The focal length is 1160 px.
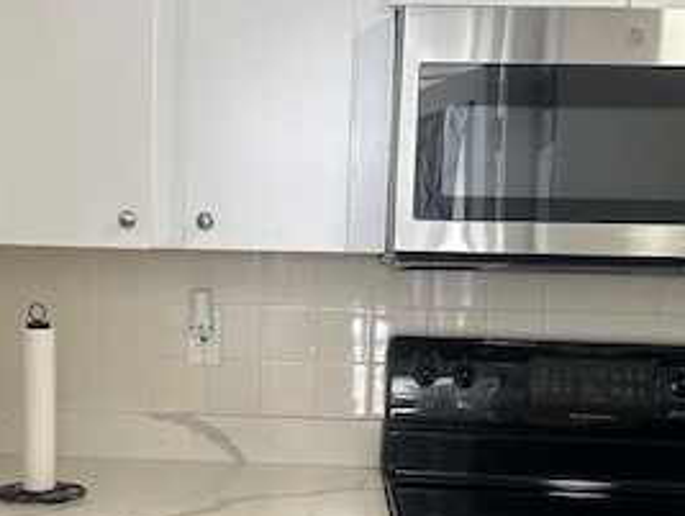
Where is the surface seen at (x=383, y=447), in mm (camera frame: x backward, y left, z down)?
(-2277, -81, 376)

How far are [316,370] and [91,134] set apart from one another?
0.66 metres

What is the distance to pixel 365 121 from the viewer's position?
80.2 inches

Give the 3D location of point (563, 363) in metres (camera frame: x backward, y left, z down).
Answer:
(-2.27, -0.42, 0.21)

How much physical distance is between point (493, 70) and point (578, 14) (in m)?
0.16

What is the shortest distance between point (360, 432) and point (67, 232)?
72cm

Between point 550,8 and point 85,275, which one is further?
point 85,275

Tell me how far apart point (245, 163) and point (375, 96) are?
25 centimetres

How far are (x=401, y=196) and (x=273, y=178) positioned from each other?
0.82 feet

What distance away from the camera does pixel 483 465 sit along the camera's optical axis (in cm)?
224

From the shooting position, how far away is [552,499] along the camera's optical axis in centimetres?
218

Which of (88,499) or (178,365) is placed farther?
(178,365)

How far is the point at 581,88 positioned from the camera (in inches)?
76.1

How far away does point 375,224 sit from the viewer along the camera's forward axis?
2046 mm

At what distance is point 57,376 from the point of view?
232cm

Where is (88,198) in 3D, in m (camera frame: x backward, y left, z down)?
(-2.02, 0.45, -0.10)

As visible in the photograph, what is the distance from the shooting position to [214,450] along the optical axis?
2.32m

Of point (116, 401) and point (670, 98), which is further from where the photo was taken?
point (116, 401)

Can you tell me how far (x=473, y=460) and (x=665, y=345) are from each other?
441 millimetres

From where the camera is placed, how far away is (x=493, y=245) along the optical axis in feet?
6.30

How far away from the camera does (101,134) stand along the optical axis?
2.02 meters
